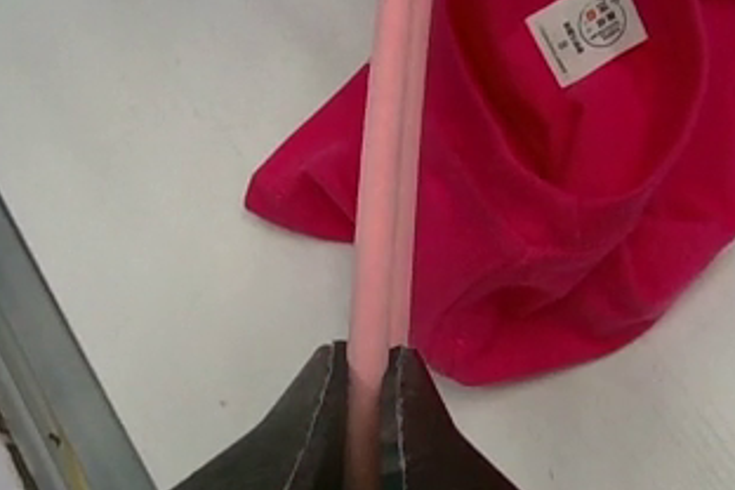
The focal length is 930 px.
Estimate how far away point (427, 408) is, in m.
0.115
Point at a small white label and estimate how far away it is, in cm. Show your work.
Location: (592, 24)
Endpoints: (544, 54), (631, 2)
Size in the image = sqrt((631 - 544)**2 + (54 - 2)**2) = 101 px
Physical size ~ 2.8 cm
Distance = focal length * physical size / size in the image = 930 * 2.8 / 101 = 25.8 cm
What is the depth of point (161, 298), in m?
0.359
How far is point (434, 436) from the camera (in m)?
0.105
